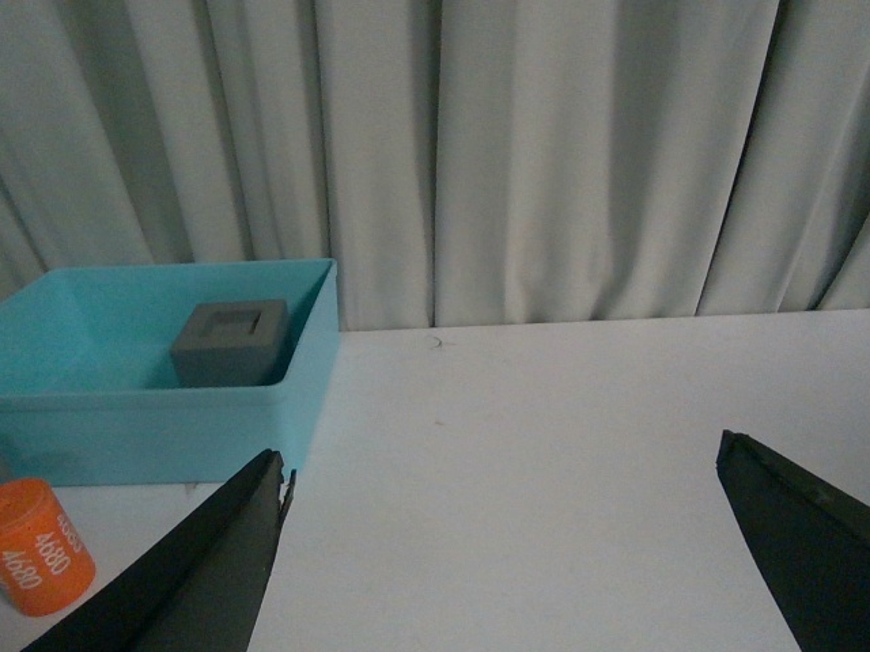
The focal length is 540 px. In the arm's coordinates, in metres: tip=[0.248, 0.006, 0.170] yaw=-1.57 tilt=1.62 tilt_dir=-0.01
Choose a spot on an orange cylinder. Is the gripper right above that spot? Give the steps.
Orange cylinder: at (37, 548)
Spot straight below the gripper: below the picture
Error right in the picture ≈ -0.261 m
Error up in the picture ≈ 0.154 m
Picture right, in the arm's axes = (cos(yaw), sin(yaw)) = (cos(-1.57), sin(-1.57)) = (0.001, -1.000)
Picture up, in the arm's axes = (-sin(yaw), cos(yaw)) = (1.000, 0.001)
Move = error right · picture right + error up · picture up = -0.261 · (0.001, -1.000) + 0.154 · (1.000, 0.001) = (0.154, 0.261) m
Target = tip + move = (0.248, 0.006) + (0.154, 0.261) = (0.402, 0.267) m
Length of the move = √(0.154² + 0.261²) = 0.303 m
Lined up (within 0.02 m)? 0.303 ≥ 0.02, so no
